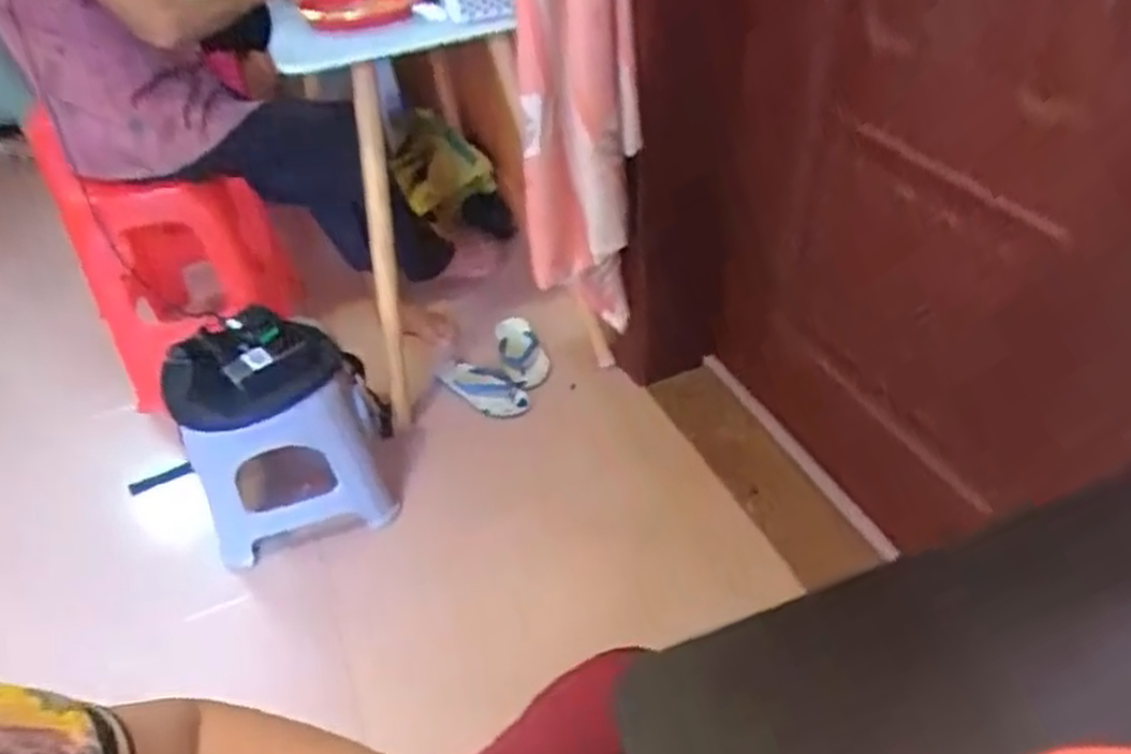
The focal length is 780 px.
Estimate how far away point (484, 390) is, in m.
1.548
